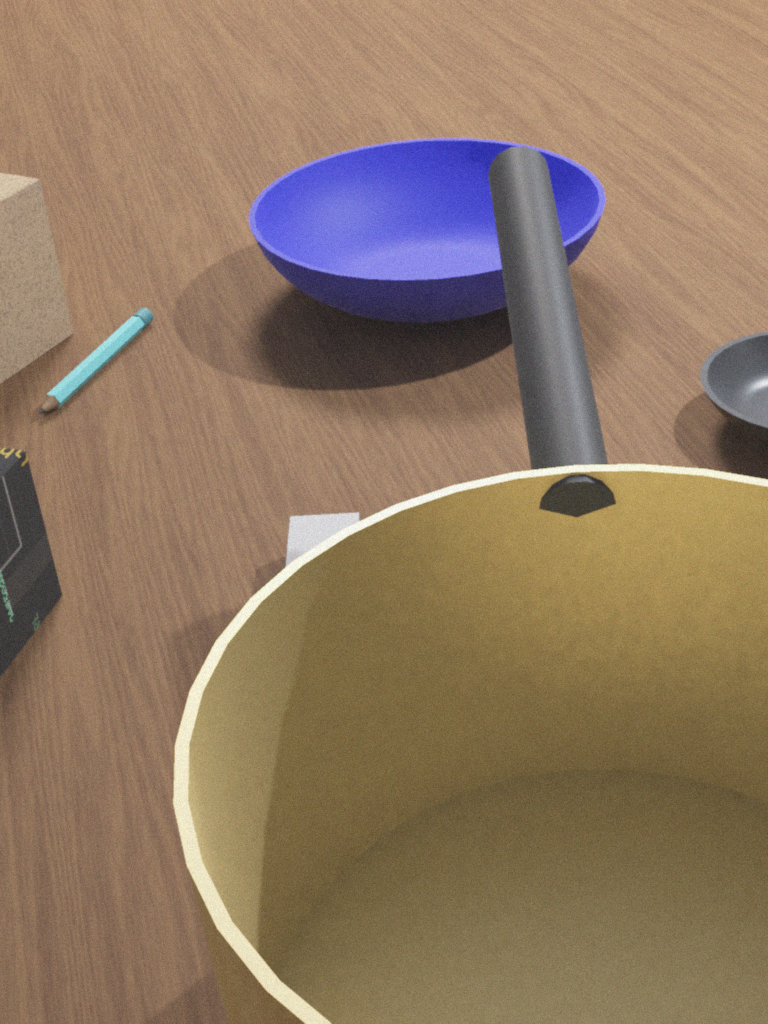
1. what is distance of the pencil @ (96, 360) to the camera
68.5 centimeters
2. From the camera's point of view, is the point at (740, 501) or the bowl @ (407, 227) farther away?
The bowl @ (407, 227)
3. Camera-to-point at (426, 1017) range?
37.2 centimeters
4. Range to the point at (291, 701)?
36.8 centimeters
5. Answer this for the image: the point at (529, 552) closer to the camera than the point at (338, 239)?
Yes
6. how far away is the point at (451, 127) from the camera in this shot
93.9 centimeters
7. Depth estimate for the point at (296, 695), please.
36.9 centimeters
